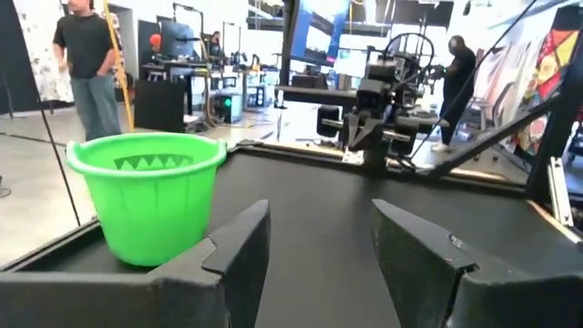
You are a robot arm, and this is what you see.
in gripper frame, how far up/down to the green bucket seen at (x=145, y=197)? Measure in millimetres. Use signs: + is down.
76
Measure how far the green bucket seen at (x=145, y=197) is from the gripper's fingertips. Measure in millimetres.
250
